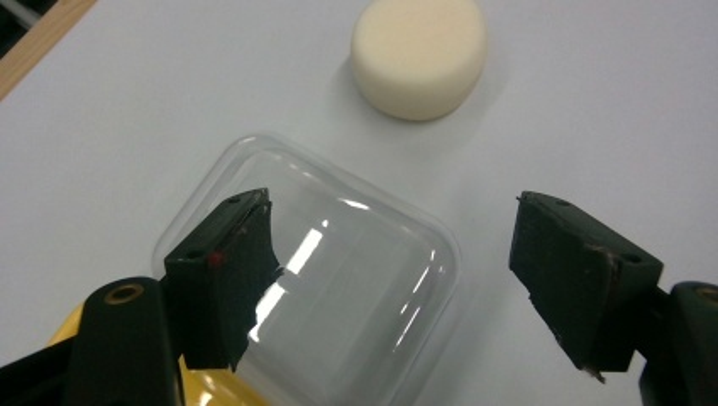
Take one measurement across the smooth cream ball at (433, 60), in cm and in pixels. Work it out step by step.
Real size ≈ 6.3 cm
Edges: (351, 60), (485, 60)
Size in pixels = 485 - 351 = 134 px
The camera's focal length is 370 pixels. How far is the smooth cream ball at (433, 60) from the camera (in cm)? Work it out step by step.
Distance from the camera = focal length * real size / size in pixels = 370 * 6.3 / 134 = 17.4 cm
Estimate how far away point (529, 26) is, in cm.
20.5
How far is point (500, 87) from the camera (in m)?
0.195
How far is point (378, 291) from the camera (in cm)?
17.2
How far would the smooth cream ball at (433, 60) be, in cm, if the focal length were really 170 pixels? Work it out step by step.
Distance from the camera = focal length * real size / size in pixels = 170 * 6.3 / 134 = 8.0 cm
